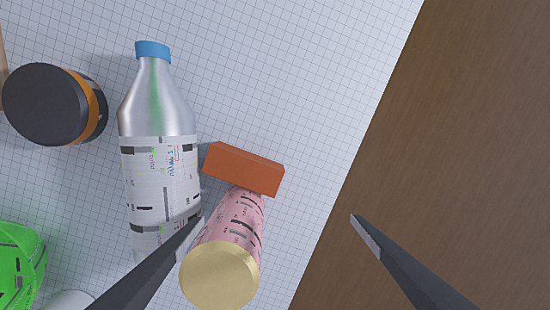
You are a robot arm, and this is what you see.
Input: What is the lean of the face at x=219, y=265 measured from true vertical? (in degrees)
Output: 90°.
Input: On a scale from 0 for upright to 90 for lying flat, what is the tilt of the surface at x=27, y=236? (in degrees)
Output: 37°.
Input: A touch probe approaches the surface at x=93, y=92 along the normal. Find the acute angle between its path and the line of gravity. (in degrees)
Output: 90°.
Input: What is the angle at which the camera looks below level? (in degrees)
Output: 81°.
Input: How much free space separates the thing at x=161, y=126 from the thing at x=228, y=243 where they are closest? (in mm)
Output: 19 mm.
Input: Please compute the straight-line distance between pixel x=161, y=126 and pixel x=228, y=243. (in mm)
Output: 120 mm.
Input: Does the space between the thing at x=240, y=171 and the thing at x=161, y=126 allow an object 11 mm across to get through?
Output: No.
